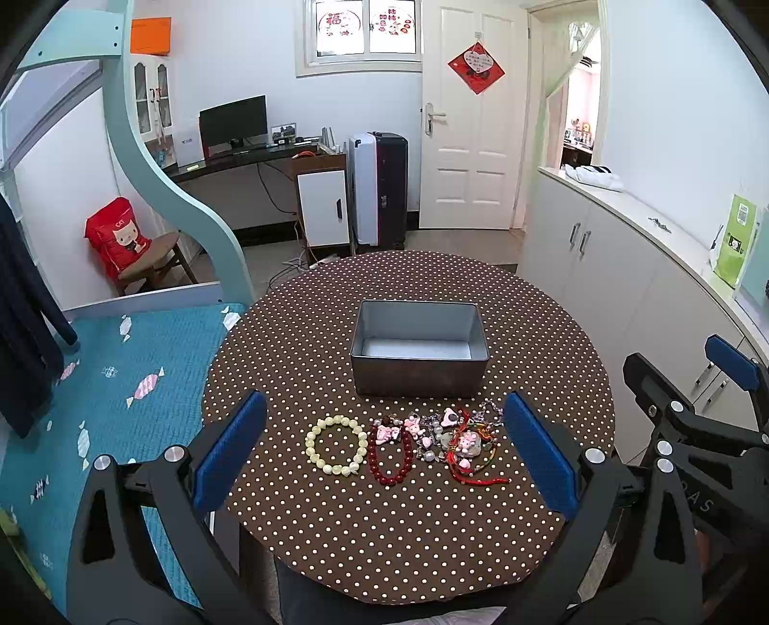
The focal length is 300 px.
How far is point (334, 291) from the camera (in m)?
0.50
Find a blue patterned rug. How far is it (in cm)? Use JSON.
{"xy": [150, 356], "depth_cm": 71.7}
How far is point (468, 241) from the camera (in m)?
2.21
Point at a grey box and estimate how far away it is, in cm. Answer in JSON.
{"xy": [409, 348], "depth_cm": 39.3}
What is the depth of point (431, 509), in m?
0.23
